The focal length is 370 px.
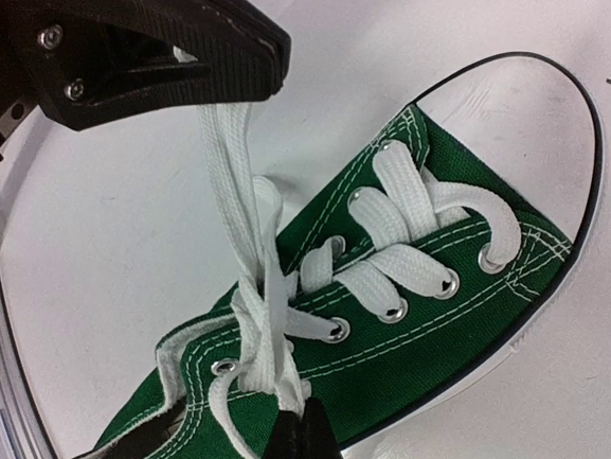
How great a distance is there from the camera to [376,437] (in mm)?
133

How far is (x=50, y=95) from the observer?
8.8 centimetres

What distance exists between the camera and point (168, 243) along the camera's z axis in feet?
0.677

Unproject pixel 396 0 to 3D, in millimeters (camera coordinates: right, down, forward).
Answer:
(52, -131, 177)

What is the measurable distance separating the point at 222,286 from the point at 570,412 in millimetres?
170

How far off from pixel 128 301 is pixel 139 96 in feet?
0.532

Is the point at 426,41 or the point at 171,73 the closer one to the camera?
the point at 171,73

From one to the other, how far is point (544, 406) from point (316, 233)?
11.1 cm

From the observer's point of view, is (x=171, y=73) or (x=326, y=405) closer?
(x=171, y=73)

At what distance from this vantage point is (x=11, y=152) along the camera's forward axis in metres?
0.406

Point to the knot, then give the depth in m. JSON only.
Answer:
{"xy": [269, 337], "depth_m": 0.089}

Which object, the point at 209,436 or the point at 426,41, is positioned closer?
the point at 209,436

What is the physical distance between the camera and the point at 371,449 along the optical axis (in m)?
0.133

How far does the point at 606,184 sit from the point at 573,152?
1.76 inches

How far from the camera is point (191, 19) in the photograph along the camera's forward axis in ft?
0.221

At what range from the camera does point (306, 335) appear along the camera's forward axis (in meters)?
0.104

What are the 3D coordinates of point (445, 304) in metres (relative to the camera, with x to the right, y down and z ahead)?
(0.041, 0.022, 0.100)

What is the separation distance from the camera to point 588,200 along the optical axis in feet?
0.306
